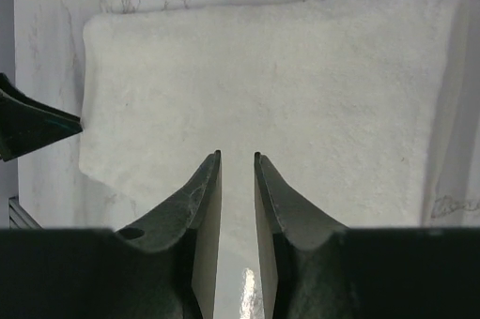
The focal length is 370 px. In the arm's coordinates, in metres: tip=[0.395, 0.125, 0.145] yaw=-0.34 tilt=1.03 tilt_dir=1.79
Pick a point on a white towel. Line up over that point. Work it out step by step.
White towel: at (338, 87)
Spot straight below the gripper: (352, 138)
Gap right in the image ≈ -0.010 m
Gap up in the image ≈ 0.031 m
Image right, in the arm's axes = (cos(yaw), sin(yaw)) = (cos(-0.34), sin(-0.34)) = (0.943, -0.333)
Image up, in the arm's axes = (-sin(yaw), cos(yaw)) = (0.333, 0.943)
Move = gap right × image right + gap up × image up = -0.010 × (0.943, -0.333) + 0.031 × (0.333, 0.943) = (0.001, 0.033) m
New position = tip + move = (0.395, 0.125) + (0.001, 0.033) = (0.396, 0.158) m
Length of the move = √(0.001² + 0.033²) = 0.033 m
Lined up already (within 0.02 m)? 0.033 ≥ 0.02, so no
